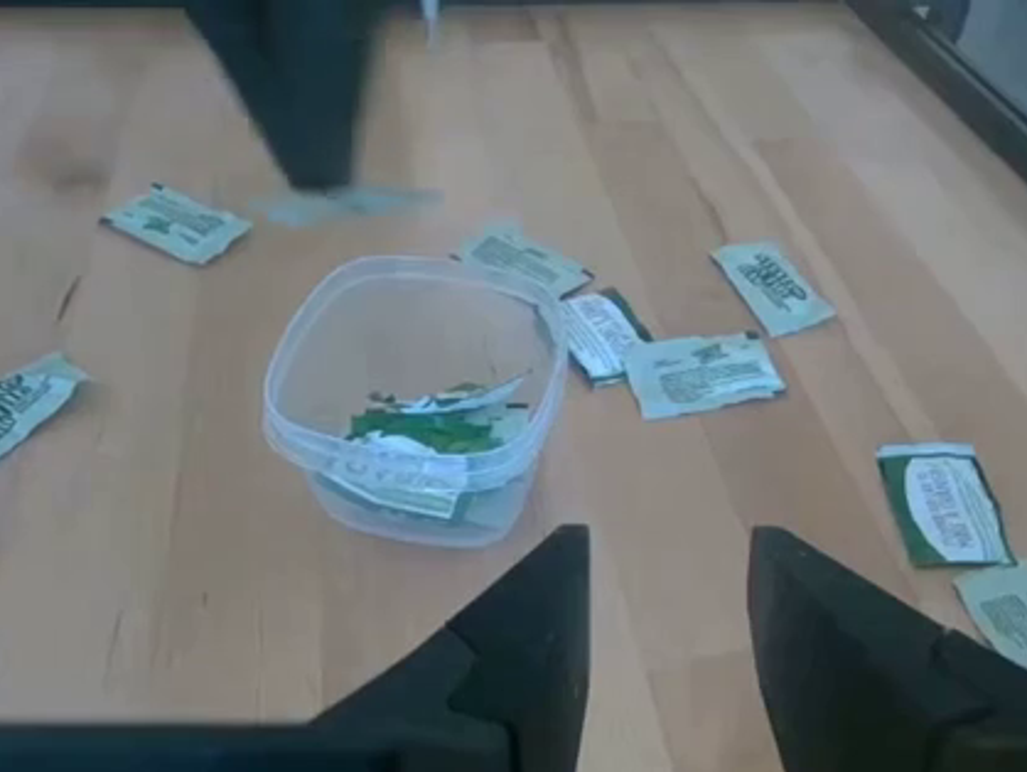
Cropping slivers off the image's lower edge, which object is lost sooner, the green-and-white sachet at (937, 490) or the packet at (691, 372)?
the green-and-white sachet

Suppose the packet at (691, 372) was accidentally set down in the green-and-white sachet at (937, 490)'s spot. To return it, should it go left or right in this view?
left

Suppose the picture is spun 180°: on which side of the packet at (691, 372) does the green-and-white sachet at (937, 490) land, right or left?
left

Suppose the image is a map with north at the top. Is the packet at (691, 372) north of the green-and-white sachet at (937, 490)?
yes

